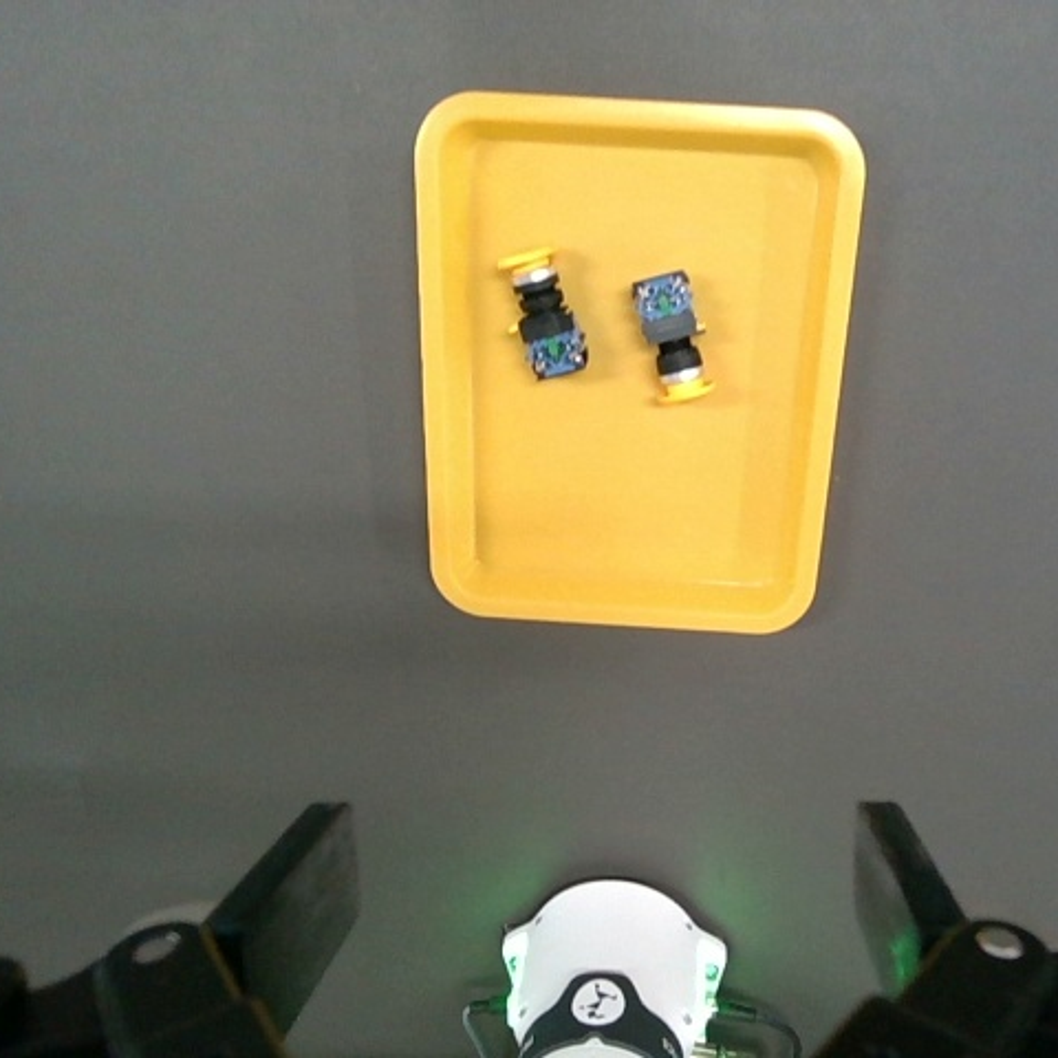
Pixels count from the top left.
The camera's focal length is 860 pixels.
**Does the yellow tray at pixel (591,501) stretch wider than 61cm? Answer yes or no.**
no

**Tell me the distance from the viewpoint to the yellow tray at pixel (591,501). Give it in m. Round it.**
0.60m

